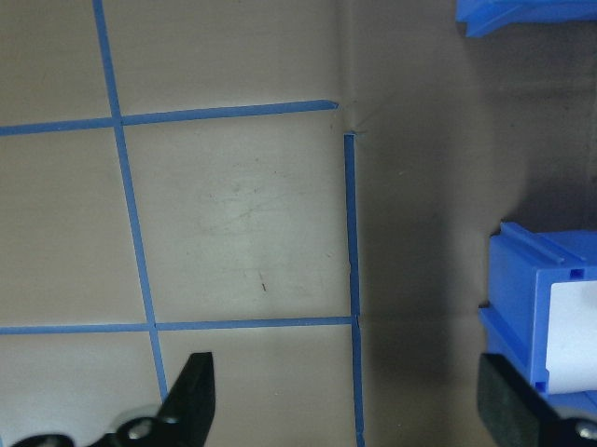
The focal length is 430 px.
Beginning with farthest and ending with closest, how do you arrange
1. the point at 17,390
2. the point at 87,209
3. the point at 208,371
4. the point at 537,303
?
the point at 17,390 > the point at 87,209 > the point at 537,303 > the point at 208,371

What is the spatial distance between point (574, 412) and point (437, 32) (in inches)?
16.32

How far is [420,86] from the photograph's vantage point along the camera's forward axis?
417 millimetres

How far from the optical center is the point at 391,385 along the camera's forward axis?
505mm

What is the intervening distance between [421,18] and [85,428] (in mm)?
619

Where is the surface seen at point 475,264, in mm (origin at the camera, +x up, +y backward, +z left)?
(-43, -459, -184)

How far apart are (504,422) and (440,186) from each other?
0.344 metres

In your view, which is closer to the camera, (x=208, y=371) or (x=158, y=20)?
(x=208, y=371)

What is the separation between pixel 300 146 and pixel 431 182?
0.452 ft

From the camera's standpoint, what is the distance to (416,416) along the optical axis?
1.685ft

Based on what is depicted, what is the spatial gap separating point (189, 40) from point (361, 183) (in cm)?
22.1

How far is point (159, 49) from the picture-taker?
16.72 inches

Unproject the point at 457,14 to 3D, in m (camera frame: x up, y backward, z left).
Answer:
(0.193, -0.397, -0.143)

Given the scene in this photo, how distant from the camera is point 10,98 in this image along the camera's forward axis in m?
0.448

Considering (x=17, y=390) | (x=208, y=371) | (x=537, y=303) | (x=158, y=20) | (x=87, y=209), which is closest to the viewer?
(x=208, y=371)

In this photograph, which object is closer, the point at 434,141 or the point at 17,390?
the point at 434,141

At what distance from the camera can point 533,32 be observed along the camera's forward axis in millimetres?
397

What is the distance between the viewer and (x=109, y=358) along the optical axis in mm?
524

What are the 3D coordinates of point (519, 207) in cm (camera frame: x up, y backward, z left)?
(1.7, -44.0, -22.1)

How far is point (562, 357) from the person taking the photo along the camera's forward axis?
47.4 centimetres

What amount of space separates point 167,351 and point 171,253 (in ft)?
0.410

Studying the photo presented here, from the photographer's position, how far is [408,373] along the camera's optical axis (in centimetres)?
49.9

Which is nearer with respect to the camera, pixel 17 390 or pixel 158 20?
pixel 158 20
